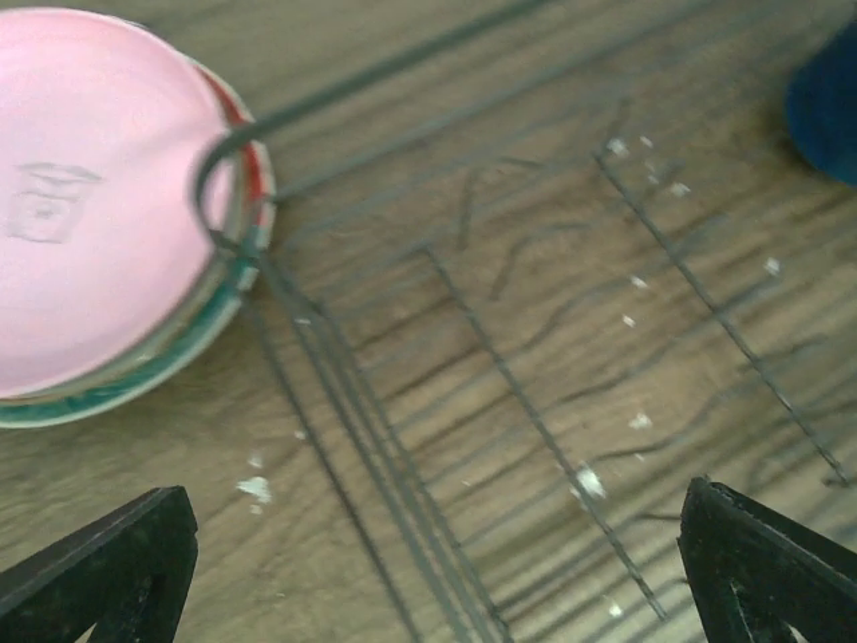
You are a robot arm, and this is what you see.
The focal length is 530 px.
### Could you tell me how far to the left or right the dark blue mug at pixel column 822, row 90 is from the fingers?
That's 19.7 cm to the right.

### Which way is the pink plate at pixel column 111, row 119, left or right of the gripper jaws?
Left, no doubt.

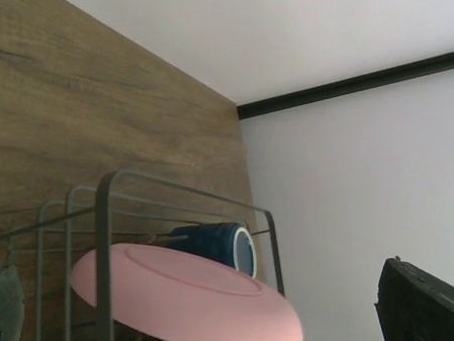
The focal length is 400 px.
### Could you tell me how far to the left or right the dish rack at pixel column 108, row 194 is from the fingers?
That's 5.2 cm to the left.

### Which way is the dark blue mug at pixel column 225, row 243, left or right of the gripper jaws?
Right, no doubt.

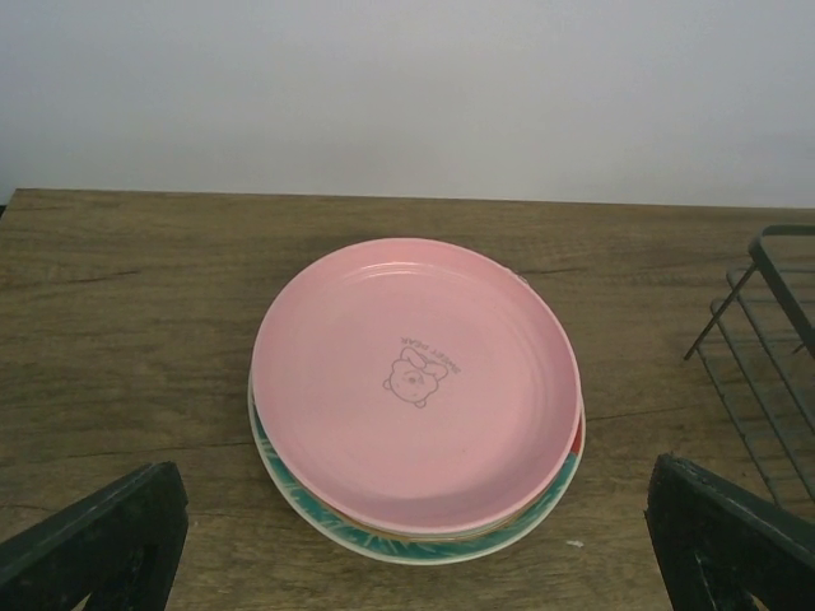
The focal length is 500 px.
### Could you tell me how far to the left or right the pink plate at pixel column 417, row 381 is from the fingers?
That's 0.2 cm to the right.

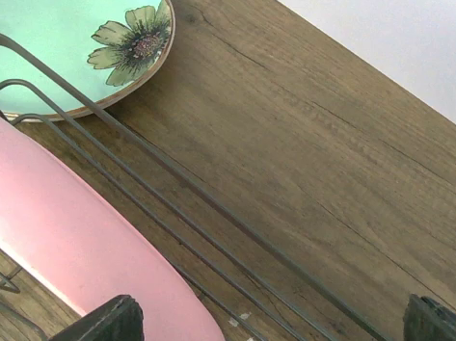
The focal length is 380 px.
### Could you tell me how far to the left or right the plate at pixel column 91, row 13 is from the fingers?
That's 17.8 cm to the left.

